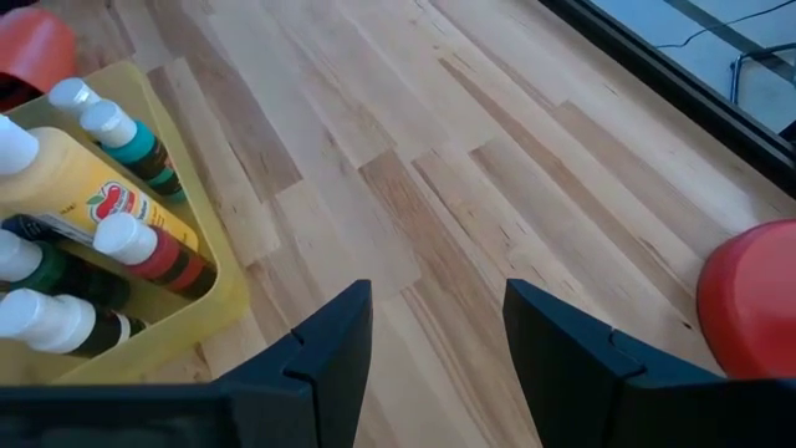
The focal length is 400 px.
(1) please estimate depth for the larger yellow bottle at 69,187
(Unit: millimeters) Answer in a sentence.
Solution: The depth is 223 millimetres.
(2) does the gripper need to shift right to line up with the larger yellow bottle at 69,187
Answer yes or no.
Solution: no
